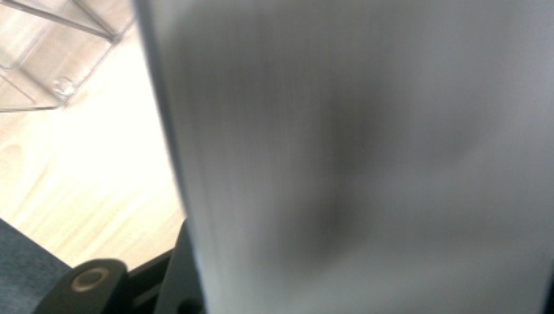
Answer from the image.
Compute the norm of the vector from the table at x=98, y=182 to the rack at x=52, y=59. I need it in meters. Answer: about 0.113 meters
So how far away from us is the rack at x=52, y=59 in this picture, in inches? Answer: about 9.4 inches
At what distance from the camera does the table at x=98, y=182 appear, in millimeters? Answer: about 265 millimeters
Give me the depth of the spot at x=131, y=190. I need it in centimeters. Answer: about 26.9 centimeters
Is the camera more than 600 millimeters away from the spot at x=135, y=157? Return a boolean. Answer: false
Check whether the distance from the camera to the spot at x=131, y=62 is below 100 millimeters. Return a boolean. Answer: false
